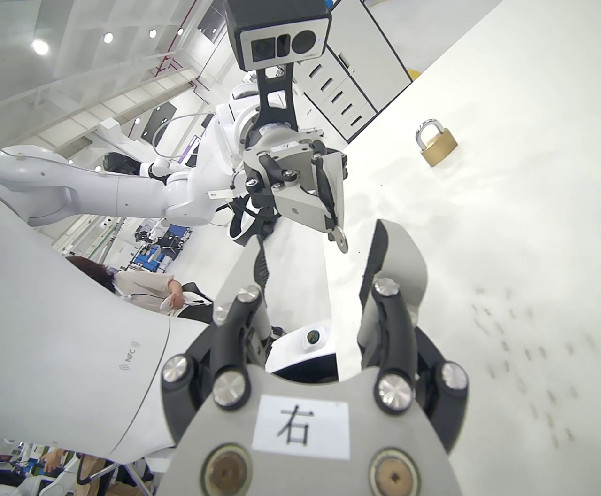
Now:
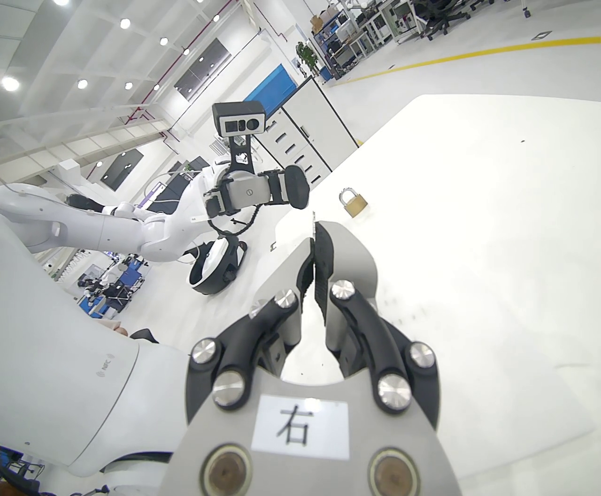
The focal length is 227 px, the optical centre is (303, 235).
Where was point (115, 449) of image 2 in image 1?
[150, 440]
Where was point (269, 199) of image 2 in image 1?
moved
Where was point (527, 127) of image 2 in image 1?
out of view
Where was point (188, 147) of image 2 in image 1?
[218, 95]
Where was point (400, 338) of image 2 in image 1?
on the gripper
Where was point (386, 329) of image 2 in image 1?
on the gripper
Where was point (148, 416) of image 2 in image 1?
hidden
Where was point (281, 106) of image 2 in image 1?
hidden
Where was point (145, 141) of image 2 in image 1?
[176, 92]
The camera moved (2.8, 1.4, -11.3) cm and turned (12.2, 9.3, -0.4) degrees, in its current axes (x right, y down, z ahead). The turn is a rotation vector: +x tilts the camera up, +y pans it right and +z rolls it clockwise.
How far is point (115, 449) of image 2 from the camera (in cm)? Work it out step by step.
In image 1: (150, 440)
Lens distortion: too large to triangulate
Depth by eye ≈ 29.5 cm
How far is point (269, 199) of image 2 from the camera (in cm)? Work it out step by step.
In image 1: it moved, so can't triangulate
Depth by eye ≈ 33.5 cm
